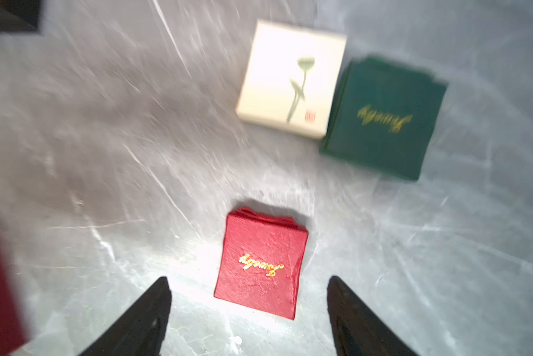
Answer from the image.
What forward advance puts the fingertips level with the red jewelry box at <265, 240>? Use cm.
I'd say 9.2 cm.
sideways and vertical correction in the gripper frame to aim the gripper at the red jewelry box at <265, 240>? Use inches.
Go 0.6 in to the right and 2.4 in down.
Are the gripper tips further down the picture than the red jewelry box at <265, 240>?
Yes.
